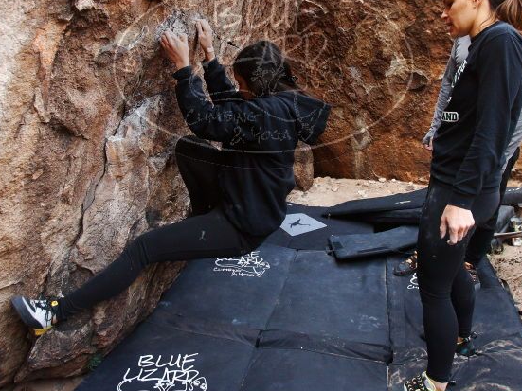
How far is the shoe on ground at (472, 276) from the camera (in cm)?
290.8
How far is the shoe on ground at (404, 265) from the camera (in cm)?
309.4
